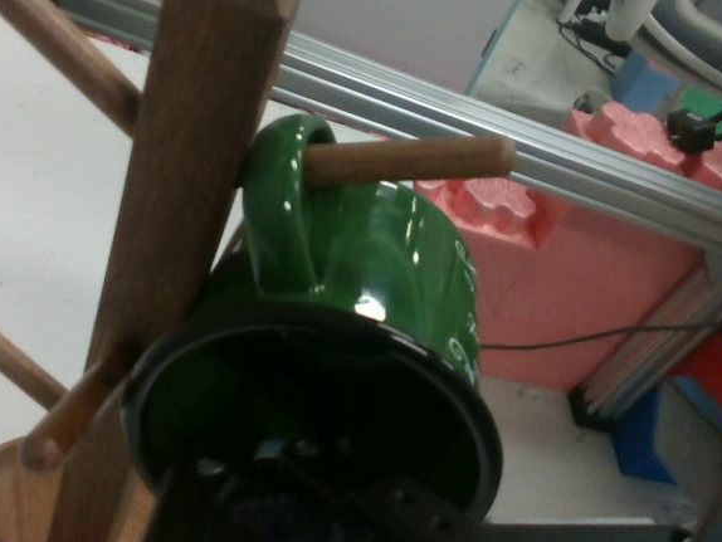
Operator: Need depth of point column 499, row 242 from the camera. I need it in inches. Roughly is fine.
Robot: 48 in.
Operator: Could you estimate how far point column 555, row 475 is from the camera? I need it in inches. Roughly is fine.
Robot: 54 in.
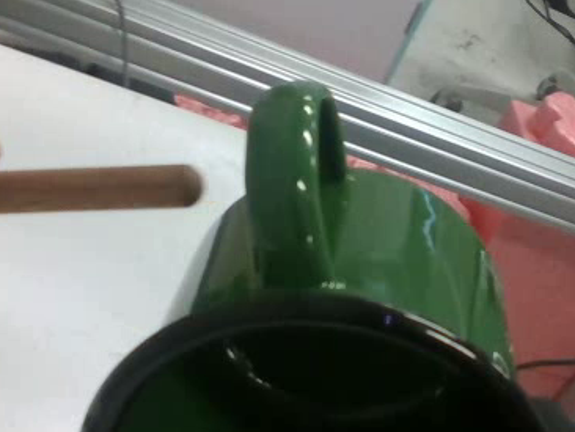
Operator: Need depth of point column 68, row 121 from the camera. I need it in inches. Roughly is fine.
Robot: 28 in.
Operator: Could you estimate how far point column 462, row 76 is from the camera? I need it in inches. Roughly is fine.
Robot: 107 in.
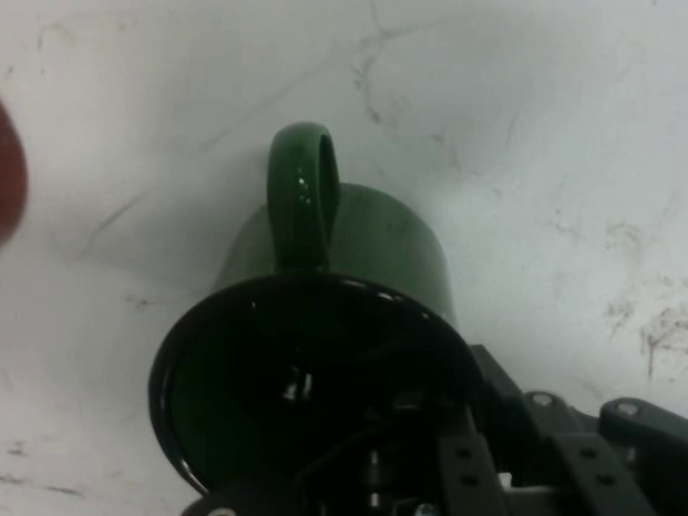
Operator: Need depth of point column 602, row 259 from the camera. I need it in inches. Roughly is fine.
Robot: 11 in.
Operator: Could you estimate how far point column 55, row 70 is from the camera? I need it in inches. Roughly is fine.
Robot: 11 in.
